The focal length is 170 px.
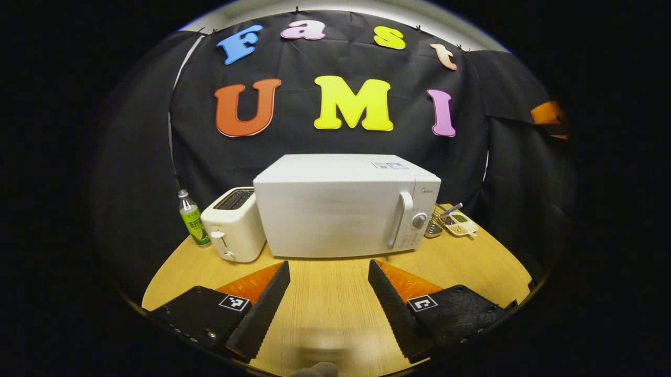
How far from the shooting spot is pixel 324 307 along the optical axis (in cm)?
25.0

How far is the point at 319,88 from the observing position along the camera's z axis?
1.800 ft

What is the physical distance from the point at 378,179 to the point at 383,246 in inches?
7.77

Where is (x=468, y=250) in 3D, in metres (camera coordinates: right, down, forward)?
(0.421, 0.213, 0.367)

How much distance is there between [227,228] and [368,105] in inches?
26.70

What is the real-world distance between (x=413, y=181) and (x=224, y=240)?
0.427 meters

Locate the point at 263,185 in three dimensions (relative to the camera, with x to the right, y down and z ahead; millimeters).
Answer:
(-131, -10, 288)

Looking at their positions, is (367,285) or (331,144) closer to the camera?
(367,285)

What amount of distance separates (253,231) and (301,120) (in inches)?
18.85

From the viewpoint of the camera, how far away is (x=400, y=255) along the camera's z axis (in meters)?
0.395

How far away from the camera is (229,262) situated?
0.336 meters

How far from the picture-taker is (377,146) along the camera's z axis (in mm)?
658

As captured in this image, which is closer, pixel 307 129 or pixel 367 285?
pixel 367 285

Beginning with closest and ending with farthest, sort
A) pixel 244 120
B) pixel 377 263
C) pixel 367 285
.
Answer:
pixel 377 263 < pixel 367 285 < pixel 244 120

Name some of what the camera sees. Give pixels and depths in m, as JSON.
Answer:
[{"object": "microwave", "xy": [346, 207], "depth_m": 0.316}]

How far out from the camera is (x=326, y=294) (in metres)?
0.284

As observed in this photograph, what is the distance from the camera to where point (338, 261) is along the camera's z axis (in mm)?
383

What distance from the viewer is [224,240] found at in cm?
29.8
